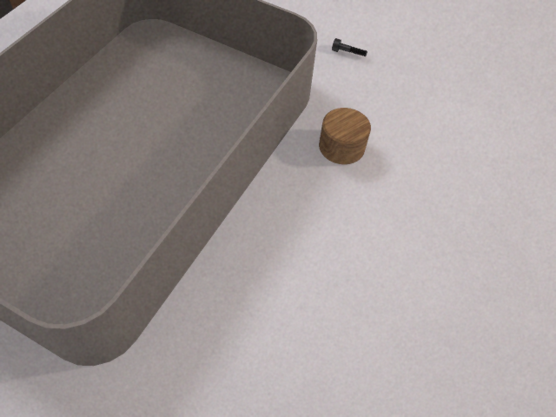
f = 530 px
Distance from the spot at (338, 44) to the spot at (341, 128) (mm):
119 millimetres
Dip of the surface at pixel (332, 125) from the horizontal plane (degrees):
0°
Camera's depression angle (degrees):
56°
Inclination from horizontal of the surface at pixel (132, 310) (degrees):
90°
